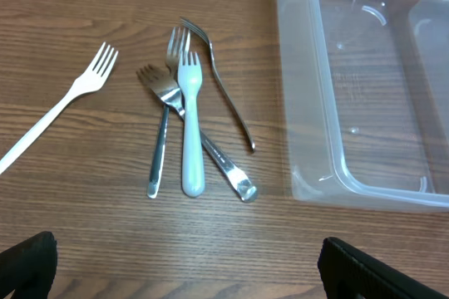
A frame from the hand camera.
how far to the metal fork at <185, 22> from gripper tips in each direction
left: 0.2 inches, then up: 2.7 inches, then forward: 11.8 inches
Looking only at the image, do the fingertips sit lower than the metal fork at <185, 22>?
yes
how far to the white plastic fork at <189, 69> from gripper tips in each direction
right: 0.0 inches, then up: 0.9 inches, then forward: 8.8 inches
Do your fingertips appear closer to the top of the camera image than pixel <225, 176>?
no
